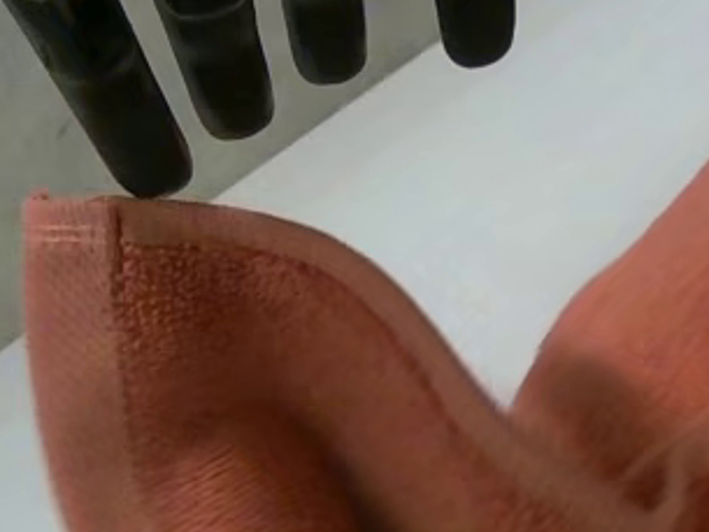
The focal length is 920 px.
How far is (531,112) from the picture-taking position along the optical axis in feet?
1.793

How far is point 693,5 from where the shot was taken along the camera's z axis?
0.567m

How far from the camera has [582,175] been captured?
45.3 cm

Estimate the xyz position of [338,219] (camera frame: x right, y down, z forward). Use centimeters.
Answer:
(-0.8, -2.7, 56.3)

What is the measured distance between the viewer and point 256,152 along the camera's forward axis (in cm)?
74.7

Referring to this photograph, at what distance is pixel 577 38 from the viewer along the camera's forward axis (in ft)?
2.003

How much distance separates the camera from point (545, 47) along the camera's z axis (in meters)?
0.627

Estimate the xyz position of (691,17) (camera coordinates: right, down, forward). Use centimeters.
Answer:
(20.5, -15.2, 55.2)

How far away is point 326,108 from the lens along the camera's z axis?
0.759 m

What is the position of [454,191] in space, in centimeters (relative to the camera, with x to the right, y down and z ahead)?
(5.6, -4.0, 50.8)

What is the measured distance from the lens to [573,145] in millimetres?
484

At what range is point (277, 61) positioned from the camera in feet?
2.413

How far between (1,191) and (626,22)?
17.76 inches
